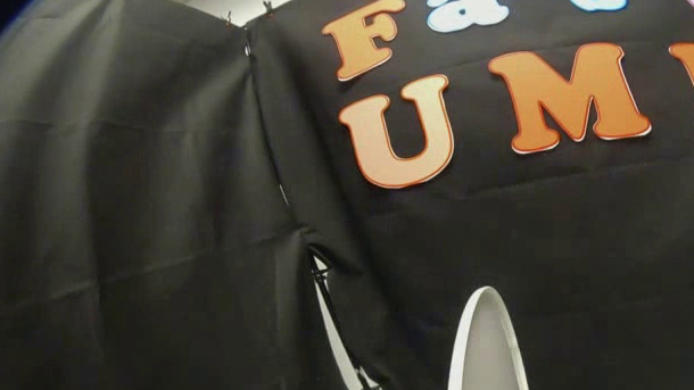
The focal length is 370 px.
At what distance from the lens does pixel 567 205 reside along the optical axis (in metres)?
0.832

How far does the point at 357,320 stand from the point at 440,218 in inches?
19.81

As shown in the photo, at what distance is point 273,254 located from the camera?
43.37 inches

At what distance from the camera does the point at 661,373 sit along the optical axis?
0.660m

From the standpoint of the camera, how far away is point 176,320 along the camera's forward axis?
79.9cm

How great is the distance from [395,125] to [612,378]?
1.082m

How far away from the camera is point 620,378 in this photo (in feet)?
2.391

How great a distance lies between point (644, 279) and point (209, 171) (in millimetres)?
1251

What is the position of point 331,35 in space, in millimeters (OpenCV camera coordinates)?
(-97, -653, 1224)

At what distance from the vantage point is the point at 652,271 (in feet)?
2.311

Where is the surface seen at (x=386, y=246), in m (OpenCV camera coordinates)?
(0.119, 0.178, 1.123)

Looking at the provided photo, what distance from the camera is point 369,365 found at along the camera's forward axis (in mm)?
1197

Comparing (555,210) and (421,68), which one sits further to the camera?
(421,68)

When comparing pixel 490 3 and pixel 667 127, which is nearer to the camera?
pixel 667 127

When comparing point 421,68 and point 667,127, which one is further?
point 421,68

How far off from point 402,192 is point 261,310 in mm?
554

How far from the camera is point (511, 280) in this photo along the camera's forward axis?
910mm

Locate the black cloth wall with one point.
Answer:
(114, 289)
